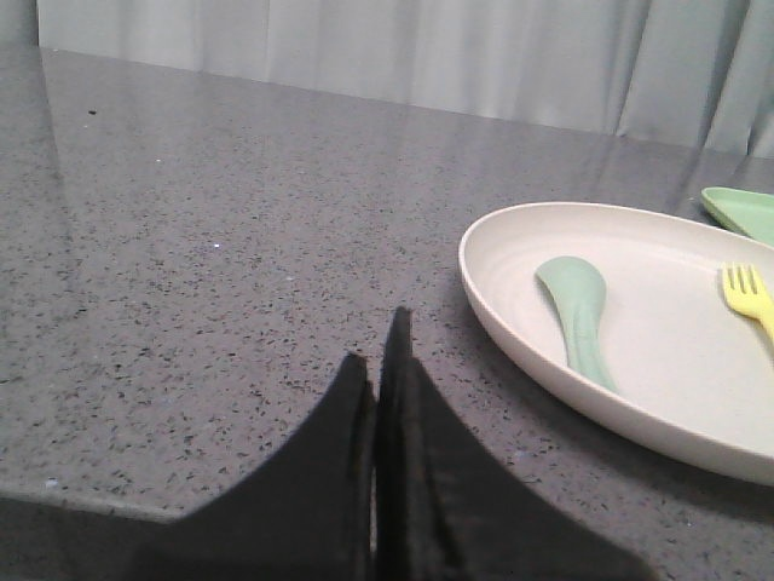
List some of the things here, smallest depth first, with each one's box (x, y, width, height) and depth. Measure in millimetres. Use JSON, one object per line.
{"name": "white plate", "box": [458, 202, 316, 283], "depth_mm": 272}
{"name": "green plastic spoon", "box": [536, 257, 80, 134], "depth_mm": 310}
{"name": "yellow plastic fork", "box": [722, 264, 52, 81], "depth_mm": 338}
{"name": "green tray", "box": [701, 186, 73, 60], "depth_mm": 510}

